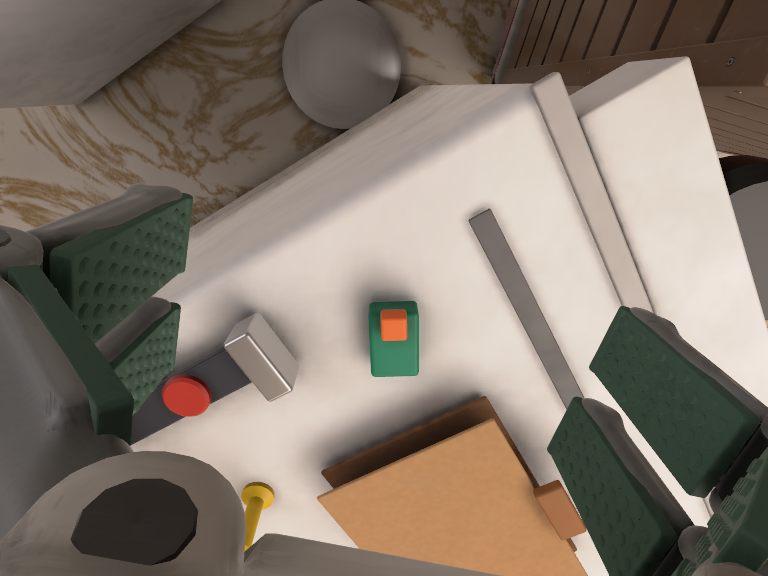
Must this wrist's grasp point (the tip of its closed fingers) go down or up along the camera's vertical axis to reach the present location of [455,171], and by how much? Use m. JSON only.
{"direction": "up", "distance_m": 0.082}

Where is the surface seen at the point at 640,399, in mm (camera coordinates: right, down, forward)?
(60, 26, 109)

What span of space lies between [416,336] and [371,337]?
2.9 centimetres

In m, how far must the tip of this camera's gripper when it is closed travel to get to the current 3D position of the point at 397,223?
0.171

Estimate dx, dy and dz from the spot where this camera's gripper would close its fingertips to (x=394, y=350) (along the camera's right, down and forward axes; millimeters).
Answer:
(5, 27, 175)

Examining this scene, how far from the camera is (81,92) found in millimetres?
1013

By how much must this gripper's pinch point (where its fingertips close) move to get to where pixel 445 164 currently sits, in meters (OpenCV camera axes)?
(0.034, -0.086, 0.148)

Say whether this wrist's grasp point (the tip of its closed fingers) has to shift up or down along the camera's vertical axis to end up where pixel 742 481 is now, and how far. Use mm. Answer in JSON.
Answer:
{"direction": "down", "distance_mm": 17}

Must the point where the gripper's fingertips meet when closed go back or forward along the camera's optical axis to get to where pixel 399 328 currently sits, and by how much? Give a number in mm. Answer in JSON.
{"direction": "forward", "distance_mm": 156}

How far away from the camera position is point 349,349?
0.326m

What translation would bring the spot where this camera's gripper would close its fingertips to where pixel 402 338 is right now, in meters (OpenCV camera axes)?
(0.009, 0.018, 0.159)

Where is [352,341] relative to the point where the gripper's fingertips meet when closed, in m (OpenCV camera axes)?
(-0.023, 0.024, 0.195)

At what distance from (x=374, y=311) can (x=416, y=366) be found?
4.7 cm

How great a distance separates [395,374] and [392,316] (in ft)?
0.157

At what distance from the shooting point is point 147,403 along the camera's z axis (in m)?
0.325

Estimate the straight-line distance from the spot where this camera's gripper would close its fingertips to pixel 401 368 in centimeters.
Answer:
18.4

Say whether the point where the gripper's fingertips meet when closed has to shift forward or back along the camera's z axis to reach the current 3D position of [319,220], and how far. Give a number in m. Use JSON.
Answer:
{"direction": "forward", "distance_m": 0.163}

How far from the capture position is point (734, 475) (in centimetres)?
8.7

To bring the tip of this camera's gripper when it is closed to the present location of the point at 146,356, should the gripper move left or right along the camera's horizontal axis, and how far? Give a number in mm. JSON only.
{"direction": "left", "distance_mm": 58}

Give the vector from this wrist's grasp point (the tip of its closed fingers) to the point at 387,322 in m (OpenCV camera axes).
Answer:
(0.000, 0.007, 0.154)
